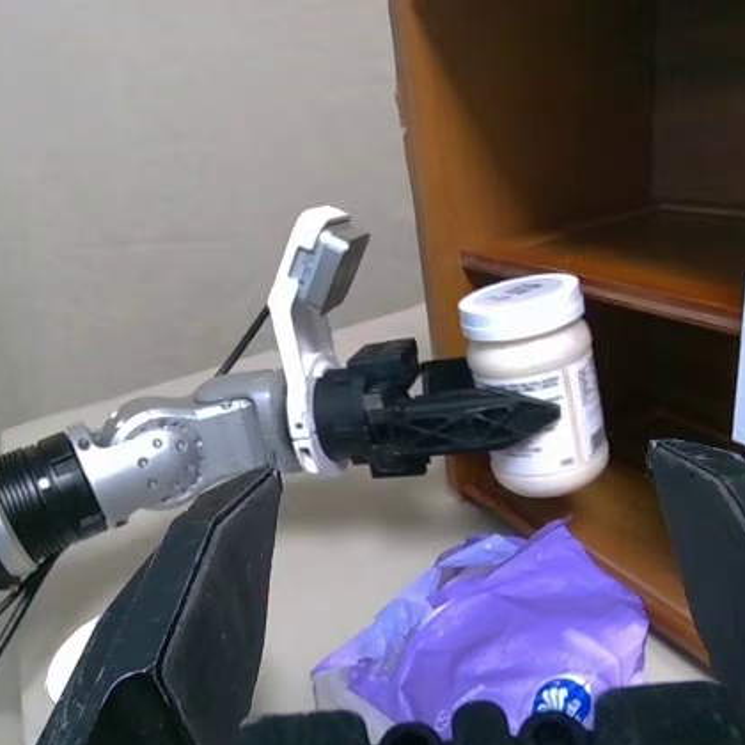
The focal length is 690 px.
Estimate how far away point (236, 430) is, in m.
0.338
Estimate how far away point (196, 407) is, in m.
0.338
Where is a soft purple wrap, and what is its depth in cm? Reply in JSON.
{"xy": [515, 621], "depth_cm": 26.2}
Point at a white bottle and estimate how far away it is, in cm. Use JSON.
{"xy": [525, 332], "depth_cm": 30.5}
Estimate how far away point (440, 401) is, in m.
0.321
